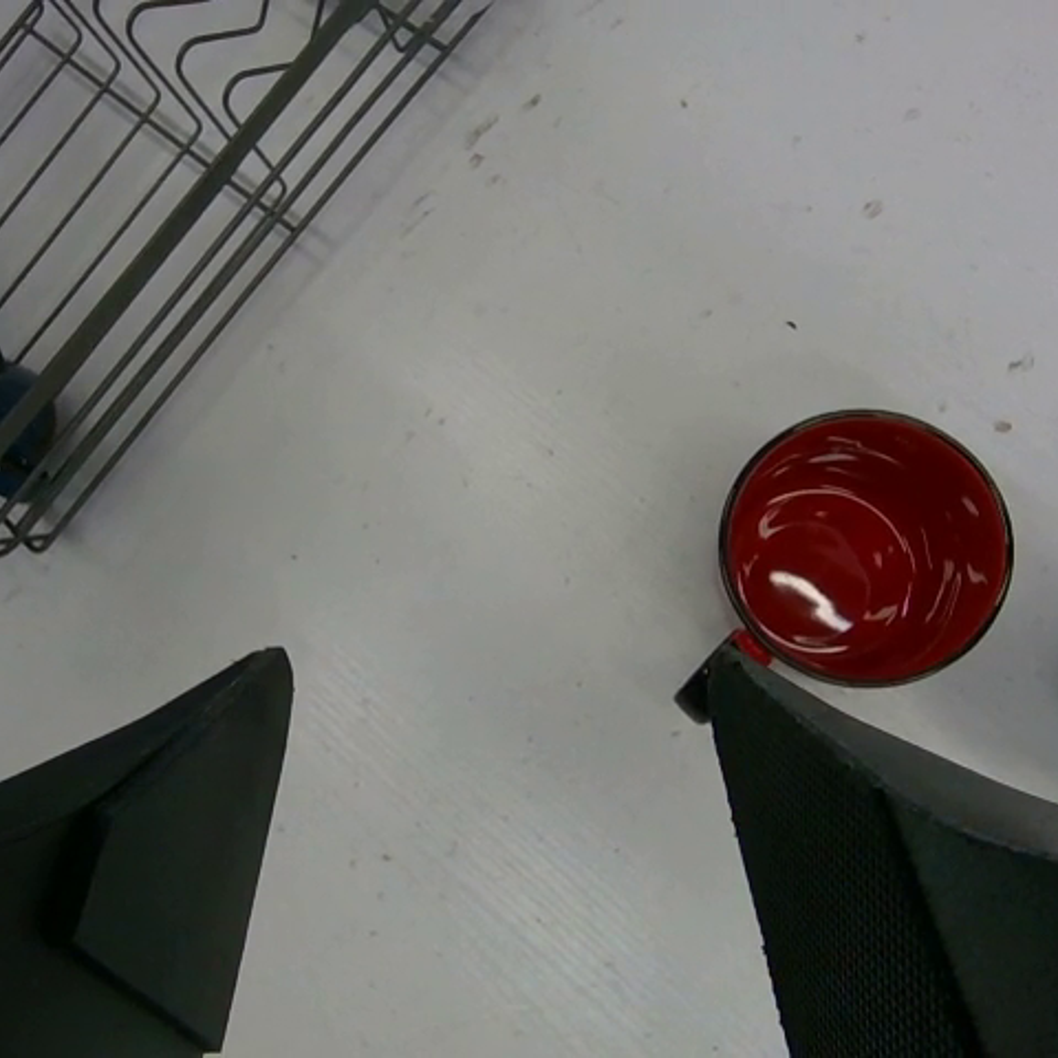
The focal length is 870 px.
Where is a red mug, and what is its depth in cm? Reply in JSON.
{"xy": [865, 523], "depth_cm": 34.4}
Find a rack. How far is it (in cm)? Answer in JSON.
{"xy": [124, 177], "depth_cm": 44.5}
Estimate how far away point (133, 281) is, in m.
0.306
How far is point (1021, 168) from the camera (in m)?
0.359
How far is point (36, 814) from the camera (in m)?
0.074
